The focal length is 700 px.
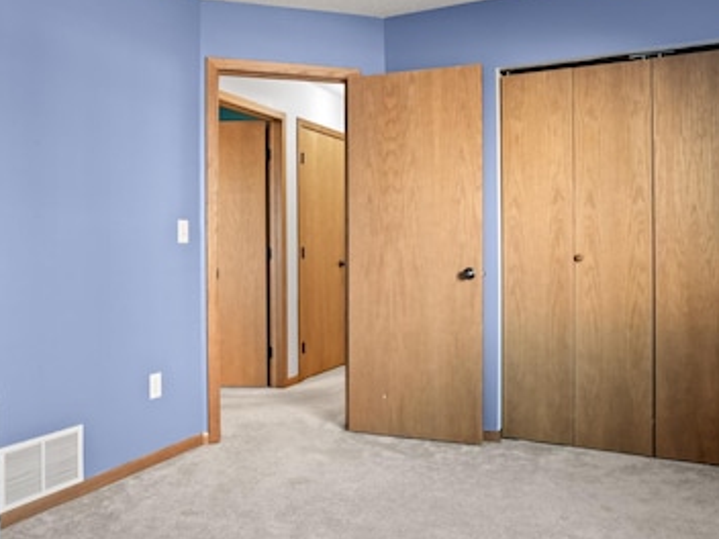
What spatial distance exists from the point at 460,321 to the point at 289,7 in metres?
1.89

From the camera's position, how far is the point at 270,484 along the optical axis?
2.95 m

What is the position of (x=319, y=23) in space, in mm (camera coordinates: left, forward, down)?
(220, 3799, -1333)

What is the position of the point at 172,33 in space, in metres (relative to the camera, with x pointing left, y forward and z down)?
(0.91, 3.37, -1.15)

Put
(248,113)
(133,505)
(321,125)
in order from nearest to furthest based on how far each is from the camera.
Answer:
(133,505) < (248,113) < (321,125)

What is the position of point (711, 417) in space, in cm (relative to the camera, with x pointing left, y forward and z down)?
(-162, 330, 68)

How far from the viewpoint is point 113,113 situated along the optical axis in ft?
9.80

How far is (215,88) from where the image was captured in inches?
142

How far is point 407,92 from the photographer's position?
3721mm

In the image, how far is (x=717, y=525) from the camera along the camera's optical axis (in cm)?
257

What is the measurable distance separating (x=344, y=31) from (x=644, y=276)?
2023mm

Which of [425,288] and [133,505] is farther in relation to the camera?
[425,288]

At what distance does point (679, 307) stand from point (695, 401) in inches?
17.4

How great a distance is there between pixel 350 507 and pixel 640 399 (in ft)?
5.25

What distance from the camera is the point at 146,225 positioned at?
3.19 meters

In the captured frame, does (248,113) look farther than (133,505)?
Yes

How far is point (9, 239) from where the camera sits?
8.13 ft

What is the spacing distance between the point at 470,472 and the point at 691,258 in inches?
56.0

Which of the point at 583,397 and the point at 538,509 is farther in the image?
the point at 583,397

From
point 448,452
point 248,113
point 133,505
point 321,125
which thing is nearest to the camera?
point 133,505

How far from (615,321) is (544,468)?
0.81m

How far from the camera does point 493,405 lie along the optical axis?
3.73m

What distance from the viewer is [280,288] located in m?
5.13
